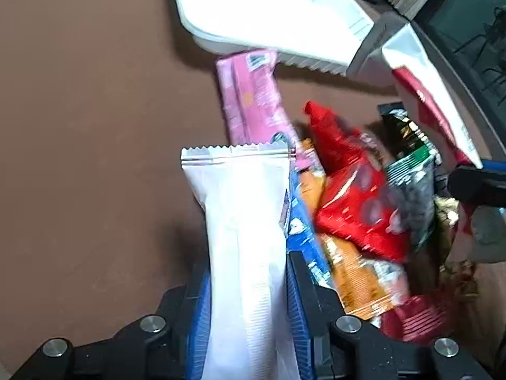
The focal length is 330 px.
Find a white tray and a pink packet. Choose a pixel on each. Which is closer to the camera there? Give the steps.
White tray: at (234, 3), depth ≈ 37.2 cm
Pink packet: at (255, 116), depth ≈ 23.2 cm
Compare the depths: 23.2 < 37.2
Closer to the camera: pink packet
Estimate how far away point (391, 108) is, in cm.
32.0
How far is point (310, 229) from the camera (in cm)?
18.4
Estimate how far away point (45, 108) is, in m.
0.195
